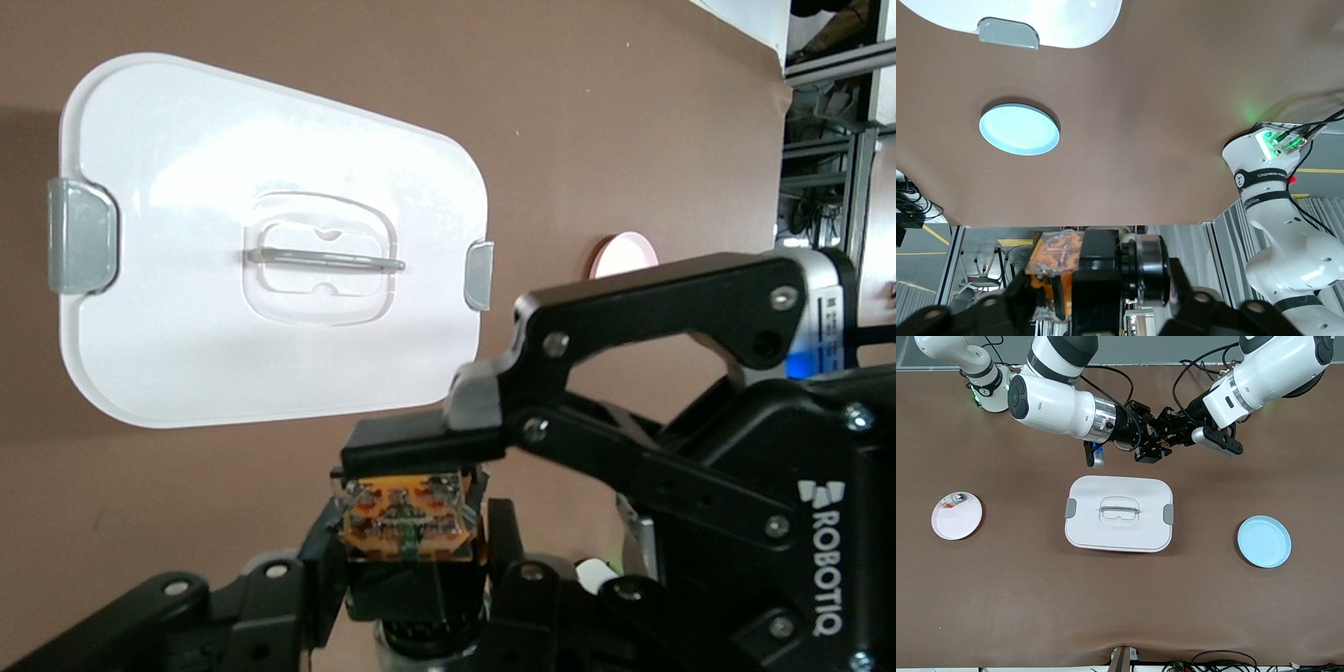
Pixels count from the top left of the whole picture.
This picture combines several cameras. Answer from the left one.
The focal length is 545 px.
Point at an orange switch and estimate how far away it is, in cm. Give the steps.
Location: (408, 517)
Opposite edges: (343, 516), (475, 516)
Apparent size = 475 − 343 = 132 px
Real size ≈ 3.0 cm
Depth = focal length × real size / apparent size = 545 × 3.0 / 132 = 12.4 cm
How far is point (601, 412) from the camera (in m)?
0.138
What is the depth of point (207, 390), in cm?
37.1
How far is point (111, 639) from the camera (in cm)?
9.3
